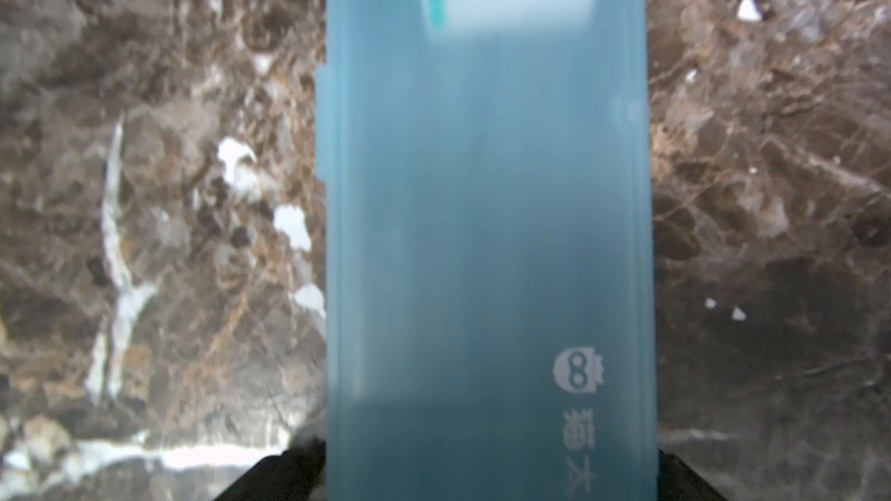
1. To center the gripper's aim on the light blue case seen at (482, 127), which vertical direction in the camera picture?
Up, in the image.
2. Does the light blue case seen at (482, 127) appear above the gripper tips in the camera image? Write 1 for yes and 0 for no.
1.
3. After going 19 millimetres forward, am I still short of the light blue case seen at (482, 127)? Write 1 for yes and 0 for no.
1
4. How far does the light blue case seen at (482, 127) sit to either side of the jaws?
I'd say 4 millimetres to the right.
